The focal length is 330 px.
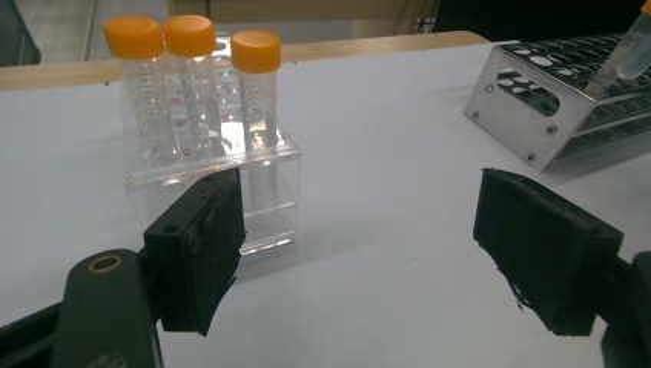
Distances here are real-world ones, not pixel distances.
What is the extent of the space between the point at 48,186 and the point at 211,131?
0.470 feet

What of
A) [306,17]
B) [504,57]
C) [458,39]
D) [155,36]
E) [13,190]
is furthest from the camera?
[306,17]

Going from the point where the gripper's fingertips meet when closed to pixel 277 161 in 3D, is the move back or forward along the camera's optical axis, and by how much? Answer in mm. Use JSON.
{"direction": "forward", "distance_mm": 52}

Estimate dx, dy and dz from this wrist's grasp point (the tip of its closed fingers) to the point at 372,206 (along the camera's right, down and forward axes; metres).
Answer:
(0.024, 0.014, 0.132)

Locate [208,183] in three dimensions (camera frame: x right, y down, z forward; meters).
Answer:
(-0.030, 0.000, 0.086)

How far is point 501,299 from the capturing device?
199 mm

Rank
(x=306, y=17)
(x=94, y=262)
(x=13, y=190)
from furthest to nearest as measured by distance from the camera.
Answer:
(x=306, y=17) > (x=13, y=190) > (x=94, y=262)

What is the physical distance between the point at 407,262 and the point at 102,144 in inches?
9.71

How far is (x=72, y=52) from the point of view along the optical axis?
5.837 feet

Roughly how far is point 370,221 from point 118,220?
0.164 meters

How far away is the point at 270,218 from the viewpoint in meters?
0.195

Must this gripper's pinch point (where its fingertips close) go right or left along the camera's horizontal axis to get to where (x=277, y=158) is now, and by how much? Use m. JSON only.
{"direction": "left", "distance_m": 0.033}

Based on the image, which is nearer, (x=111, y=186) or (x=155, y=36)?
(x=155, y=36)

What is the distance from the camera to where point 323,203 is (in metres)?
0.240

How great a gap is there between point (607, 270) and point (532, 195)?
0.021 metres

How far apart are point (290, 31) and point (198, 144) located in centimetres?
236.8

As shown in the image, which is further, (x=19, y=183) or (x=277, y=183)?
(x=19, y=183)

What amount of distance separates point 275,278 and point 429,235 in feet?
0.354

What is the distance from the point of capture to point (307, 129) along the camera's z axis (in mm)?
304

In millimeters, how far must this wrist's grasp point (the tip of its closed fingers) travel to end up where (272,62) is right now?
67

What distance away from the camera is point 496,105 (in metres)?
0.317

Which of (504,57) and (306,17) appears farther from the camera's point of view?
(306,17)

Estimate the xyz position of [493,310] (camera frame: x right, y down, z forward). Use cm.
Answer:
(9.8, 7.4, 19.3)

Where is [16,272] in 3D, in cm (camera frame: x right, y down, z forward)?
(-16.8, 4.8, 17.9)

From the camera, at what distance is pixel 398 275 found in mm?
203

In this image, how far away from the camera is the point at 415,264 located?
8.28 inches

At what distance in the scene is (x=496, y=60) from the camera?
306 millimetres
